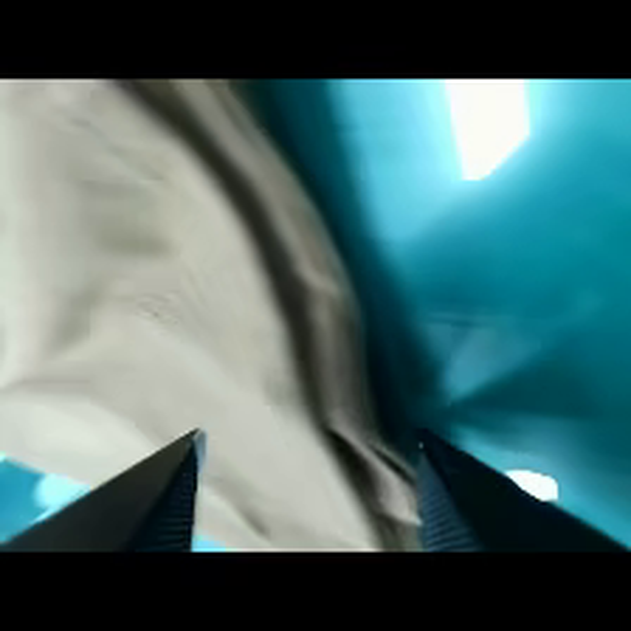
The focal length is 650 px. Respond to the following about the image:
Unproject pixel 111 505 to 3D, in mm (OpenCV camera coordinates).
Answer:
(-30, 29, 119)

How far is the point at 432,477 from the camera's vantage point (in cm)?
15.7

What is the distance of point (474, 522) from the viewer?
12.7 centimetres

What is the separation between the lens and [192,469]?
0.15 m

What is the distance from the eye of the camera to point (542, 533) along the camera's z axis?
0.11 meters

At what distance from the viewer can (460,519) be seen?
0.14 metres

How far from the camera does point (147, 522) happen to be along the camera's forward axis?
12.0 centimetres

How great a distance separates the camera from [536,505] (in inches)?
4.84

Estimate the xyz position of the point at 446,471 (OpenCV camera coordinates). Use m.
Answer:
(0.039, 0.027, 0.145)

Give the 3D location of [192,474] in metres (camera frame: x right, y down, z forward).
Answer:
(-0.019, 0.029, 0.150)

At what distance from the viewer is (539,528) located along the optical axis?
11.4 cm

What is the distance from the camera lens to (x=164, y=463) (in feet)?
0.46
